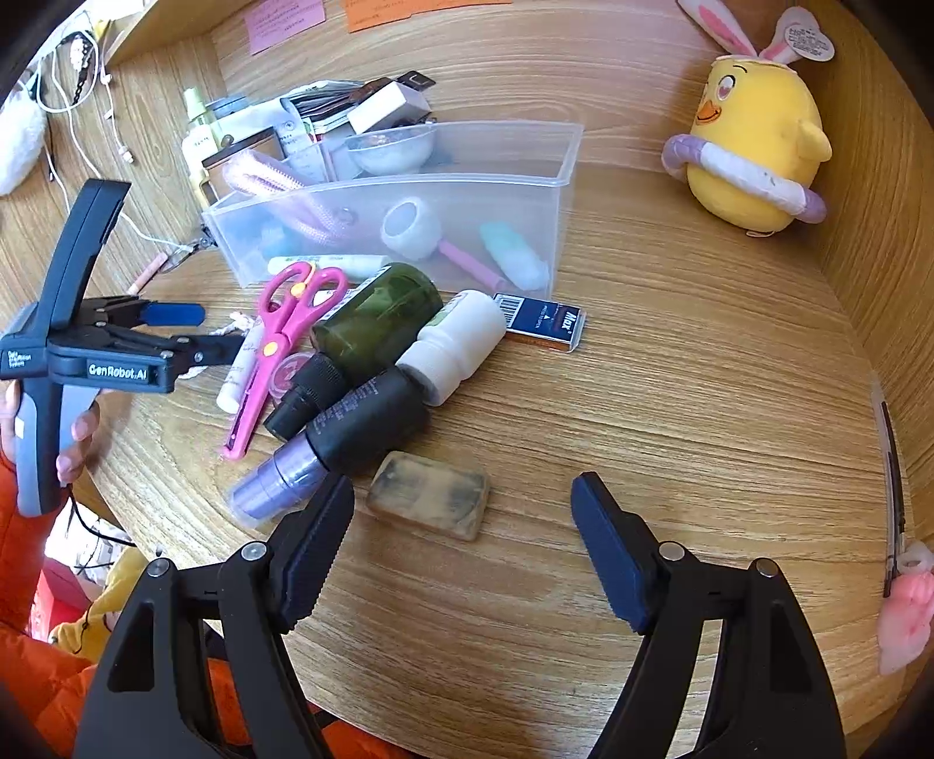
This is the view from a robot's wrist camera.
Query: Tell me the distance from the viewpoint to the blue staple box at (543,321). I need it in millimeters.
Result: ~171 mm.
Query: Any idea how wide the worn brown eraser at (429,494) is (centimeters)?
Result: ~2.4 cm.
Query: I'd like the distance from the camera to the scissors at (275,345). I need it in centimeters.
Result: ~17.7 cm.
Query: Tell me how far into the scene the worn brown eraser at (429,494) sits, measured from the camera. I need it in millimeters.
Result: ~120 mm.
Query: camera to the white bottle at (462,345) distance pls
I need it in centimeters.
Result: ~14.5 cm.
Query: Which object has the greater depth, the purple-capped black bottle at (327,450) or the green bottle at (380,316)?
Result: The green bottle.
